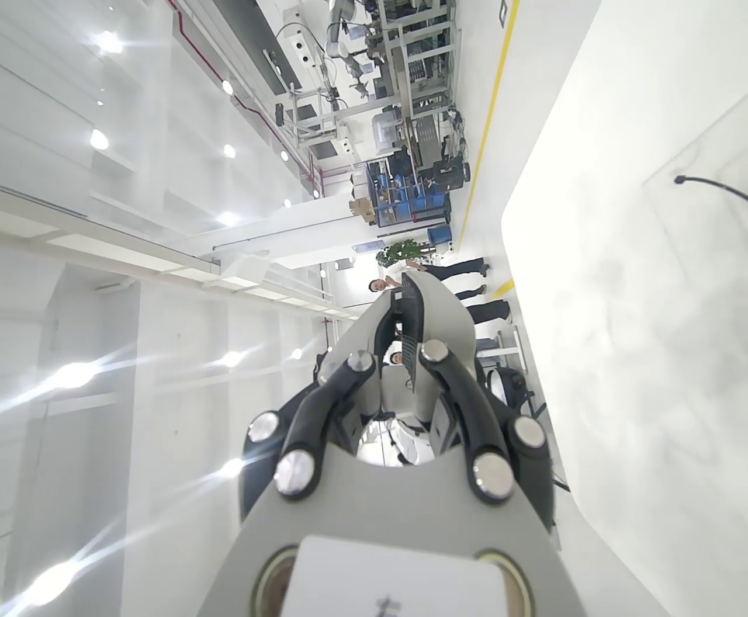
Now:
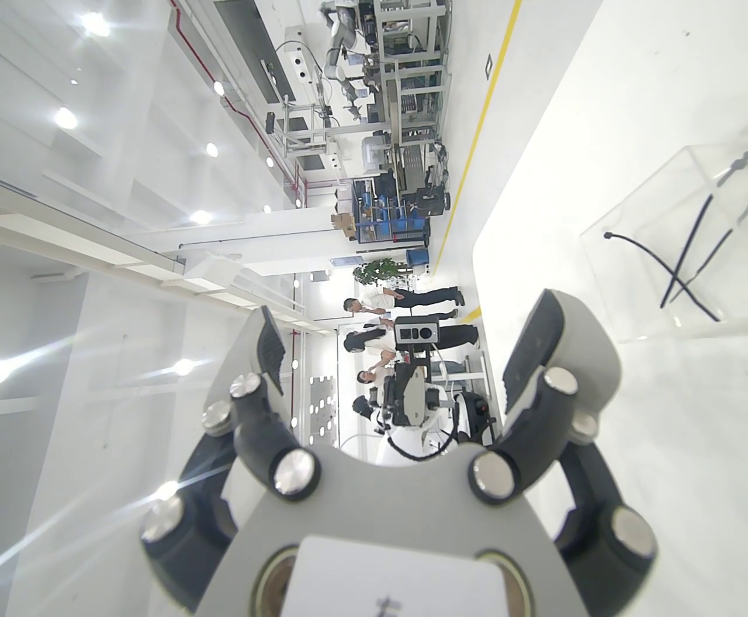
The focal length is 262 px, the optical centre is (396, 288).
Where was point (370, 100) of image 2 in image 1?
[376, 74]
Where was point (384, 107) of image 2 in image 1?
[391, 79]
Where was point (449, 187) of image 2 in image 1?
[467, 157]
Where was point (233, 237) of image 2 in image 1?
[259, 234]
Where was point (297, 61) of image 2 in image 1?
[298, 45]
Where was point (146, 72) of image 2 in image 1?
[159, 82]
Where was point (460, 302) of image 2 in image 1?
[487, 274]
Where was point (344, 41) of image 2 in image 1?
[343, 13]
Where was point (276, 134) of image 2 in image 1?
[287, 126]
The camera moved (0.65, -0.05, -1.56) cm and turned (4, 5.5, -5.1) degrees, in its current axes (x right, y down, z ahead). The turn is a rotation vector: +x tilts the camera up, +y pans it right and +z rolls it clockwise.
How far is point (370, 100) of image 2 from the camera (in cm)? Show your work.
Same point in image 1: (376, 74)
Lens distortion: small
Without the rotation = (376, 74) rotated by (-4, -5.5, 5.1) degrees = (370, 99)
Shift in y = 99 − 100 = -1 px, too small to triangulate
Depth ≈ 383.1 cm
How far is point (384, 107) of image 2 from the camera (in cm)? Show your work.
Same point in image 1: (391, 79)
Lens distortion: small
Without the rotation = (391, 79) rotated by (-4, -5.5, 5.1) degrees = (384, 106)
Shift in y = 106 − 107 = -1 px, too small to triangulate
Depth ≈ 368.0 cm
